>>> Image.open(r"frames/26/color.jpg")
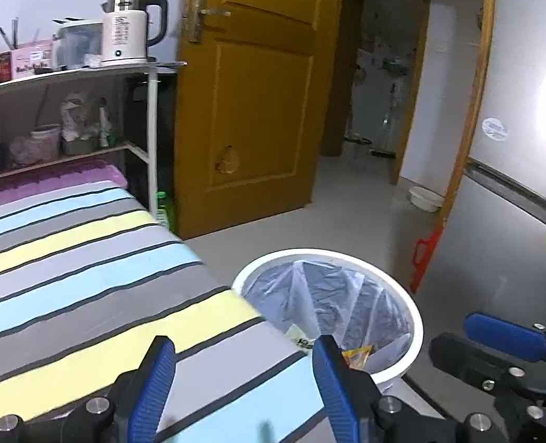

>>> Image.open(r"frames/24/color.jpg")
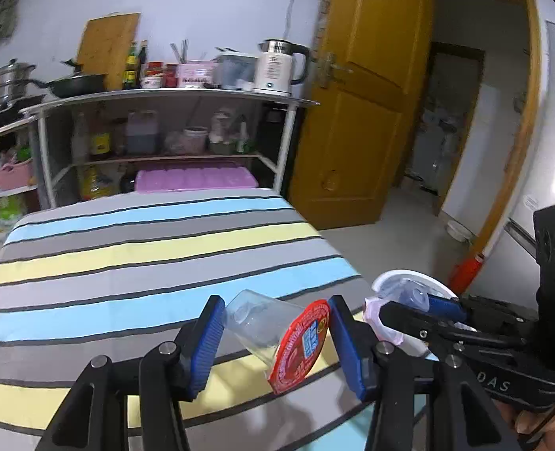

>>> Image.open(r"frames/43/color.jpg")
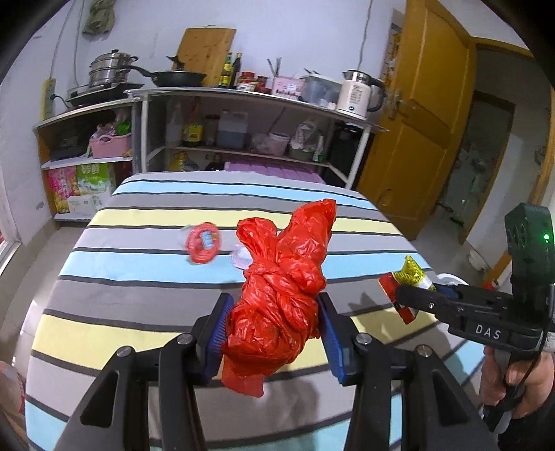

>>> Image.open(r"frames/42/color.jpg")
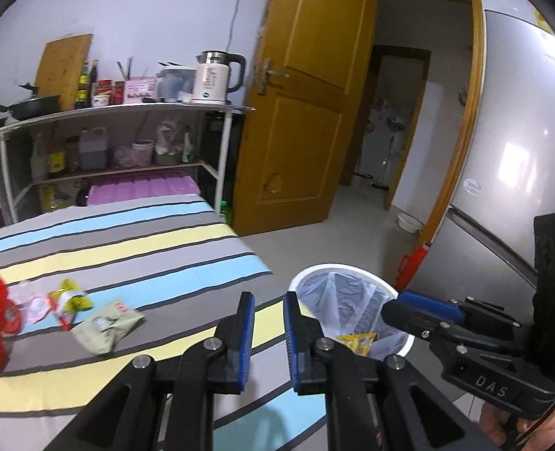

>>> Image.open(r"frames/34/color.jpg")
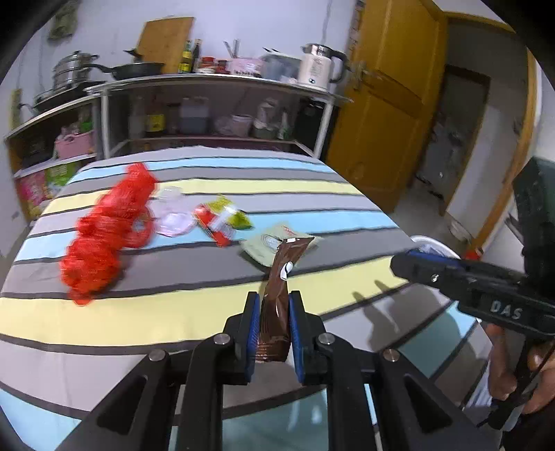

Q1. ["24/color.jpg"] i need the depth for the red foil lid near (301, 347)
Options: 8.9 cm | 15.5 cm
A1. 8.9 cm

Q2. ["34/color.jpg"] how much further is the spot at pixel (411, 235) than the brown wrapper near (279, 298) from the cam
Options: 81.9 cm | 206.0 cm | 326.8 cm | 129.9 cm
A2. 129.9 cm

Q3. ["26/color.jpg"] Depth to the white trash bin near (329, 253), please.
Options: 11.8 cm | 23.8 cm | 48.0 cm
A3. 48.0 cm

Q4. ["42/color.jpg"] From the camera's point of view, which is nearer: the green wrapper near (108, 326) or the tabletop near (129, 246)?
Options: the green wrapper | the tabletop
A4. the green wrapper

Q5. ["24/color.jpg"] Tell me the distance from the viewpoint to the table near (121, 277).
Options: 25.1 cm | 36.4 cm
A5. 25.1 cm

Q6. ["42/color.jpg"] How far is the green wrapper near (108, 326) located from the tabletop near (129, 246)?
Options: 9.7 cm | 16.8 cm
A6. 16.8 cm

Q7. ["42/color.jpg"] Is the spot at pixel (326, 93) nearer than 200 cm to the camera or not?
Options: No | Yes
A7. Yes

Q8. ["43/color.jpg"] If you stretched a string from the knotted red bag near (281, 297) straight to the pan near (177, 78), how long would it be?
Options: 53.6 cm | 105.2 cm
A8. 105.2 cm

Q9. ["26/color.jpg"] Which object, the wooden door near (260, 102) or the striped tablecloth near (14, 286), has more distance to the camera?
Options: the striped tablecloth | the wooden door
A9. the wooden door

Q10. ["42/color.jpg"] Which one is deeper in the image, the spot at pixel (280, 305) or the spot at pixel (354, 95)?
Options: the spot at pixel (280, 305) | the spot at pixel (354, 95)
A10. the spot at pixel (354, 95)

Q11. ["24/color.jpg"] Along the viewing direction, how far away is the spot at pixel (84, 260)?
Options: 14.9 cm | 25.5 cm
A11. 25.5 cm

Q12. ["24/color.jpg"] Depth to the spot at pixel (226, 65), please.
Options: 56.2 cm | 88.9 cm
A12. 88.9 cm

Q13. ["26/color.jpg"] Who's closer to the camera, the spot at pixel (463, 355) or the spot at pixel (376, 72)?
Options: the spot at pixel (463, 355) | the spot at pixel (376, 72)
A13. the spot at pixel (463, 355)

